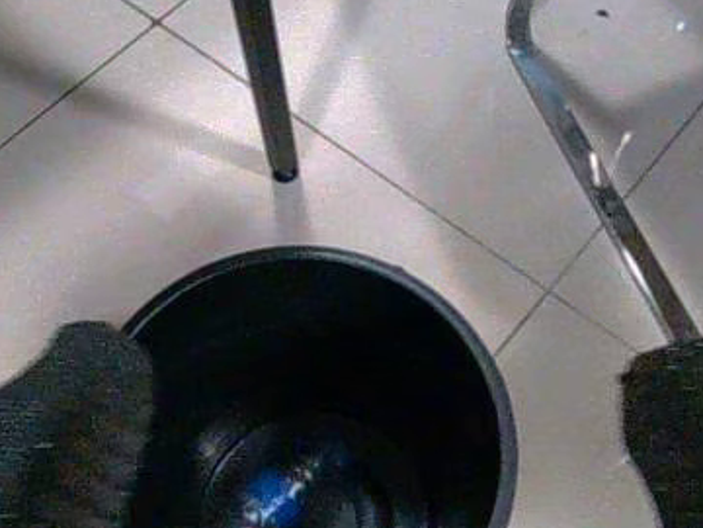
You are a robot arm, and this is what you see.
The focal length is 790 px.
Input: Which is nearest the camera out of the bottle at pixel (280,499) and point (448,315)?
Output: point (448,315)
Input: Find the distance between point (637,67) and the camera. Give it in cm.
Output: roughly 82.6 cm
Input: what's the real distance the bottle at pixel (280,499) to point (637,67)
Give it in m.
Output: roughly 0.565 m
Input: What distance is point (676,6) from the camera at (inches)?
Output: roughly 33.8 in
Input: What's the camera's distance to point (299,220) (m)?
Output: roughly 0.761 m
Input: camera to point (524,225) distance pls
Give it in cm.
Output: roughly 74.9 cm
